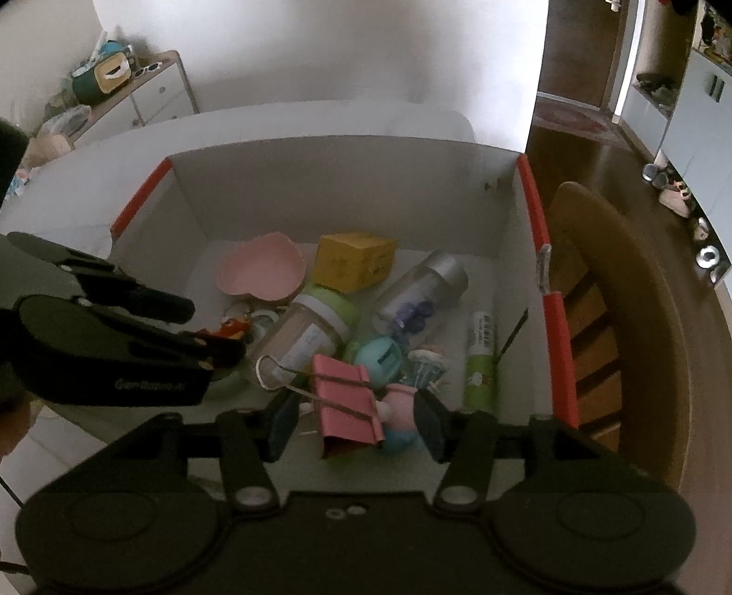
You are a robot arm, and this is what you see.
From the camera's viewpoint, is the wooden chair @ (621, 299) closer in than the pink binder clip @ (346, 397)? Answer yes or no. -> no
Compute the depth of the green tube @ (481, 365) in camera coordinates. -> roughly 20.2 cm
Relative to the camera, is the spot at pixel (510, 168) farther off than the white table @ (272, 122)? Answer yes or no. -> no
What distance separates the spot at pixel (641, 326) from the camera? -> roughly 21.8 cm
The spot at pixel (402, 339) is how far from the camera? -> roughly 21.9 cm
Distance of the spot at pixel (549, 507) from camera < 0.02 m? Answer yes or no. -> no
